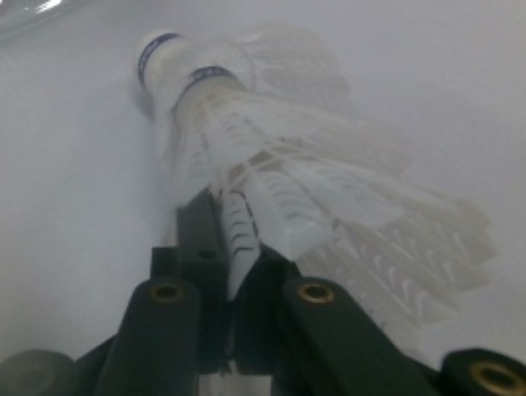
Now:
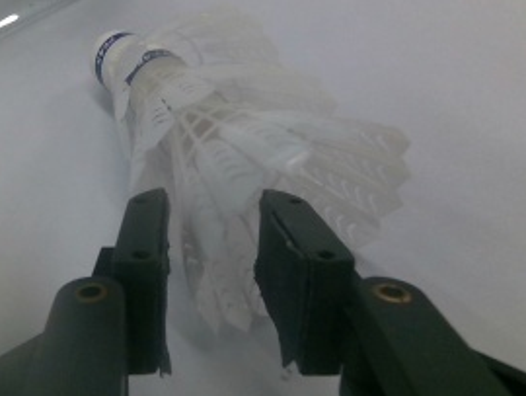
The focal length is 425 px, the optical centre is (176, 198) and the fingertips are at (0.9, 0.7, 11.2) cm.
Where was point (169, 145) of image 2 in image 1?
[215, 173]
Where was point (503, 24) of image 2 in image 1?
out of view
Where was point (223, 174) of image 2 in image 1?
[277, 206]
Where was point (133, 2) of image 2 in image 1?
out of view
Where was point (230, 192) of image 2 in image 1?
[283, 227]
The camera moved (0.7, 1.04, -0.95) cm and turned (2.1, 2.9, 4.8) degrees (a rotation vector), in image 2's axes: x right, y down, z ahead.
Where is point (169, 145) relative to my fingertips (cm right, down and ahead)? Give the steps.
In image 1: (215, 173)
Lens distortion: small
Without the rotation = (215, 173) rotated by (-2.1, -2.9, -4.8) degrees = (192, 186)
Shift in y = 186 - 145 = 41 px
Pixels from centre = 186 - 198 = -12 px
Depth = (focal length * move down - pixels from centre * move ahead) / shift = (425 * 1.04 - (-12) * (-0.95)) / 41 = (442 - 11.4) / 41 = 430.6 / 41 = 10.5 cm
Right of the camera = (x - centre x) * depth / focal length = (169 - 176) * 10.5 / 425 = -0.2 cm
Down from the camera = (y - centre y) * depth / focal length = (145 - 198) * 10.5 / 425 = -1.3 cm
Offset = (right, down, depth) - fingertips = (-0.2, -1.3, 10.5) - (0.9, 0.7, 11.2) = (-1.1, -2.0, -0.7) cm
Between the fingers? no
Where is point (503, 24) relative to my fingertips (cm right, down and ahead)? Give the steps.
In image 1: out of view, so can't triangulate
Depth by eye: about 18.2 cm
Right of the camera: about 14.2 cm
Down from the camera: about -7.5 cm
Offset = (right, down, depth) - fingertips = (14.2, -7.5, 18.2) - (0.9, 0.7, 11.2) = (13.3, -8.2, 7.0) cm
Between the fingers? no
